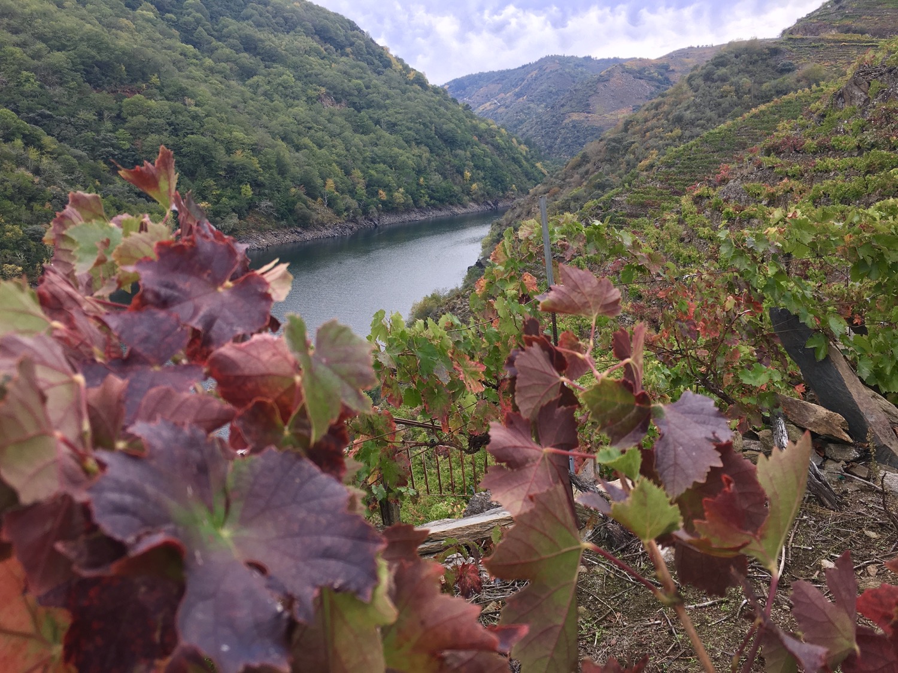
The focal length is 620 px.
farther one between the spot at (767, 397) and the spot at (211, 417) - the spot at (767, 397)
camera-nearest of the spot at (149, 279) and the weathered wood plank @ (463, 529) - the spot at (149, 279)
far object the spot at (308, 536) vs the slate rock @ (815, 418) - the slate rock @ (815, 418)
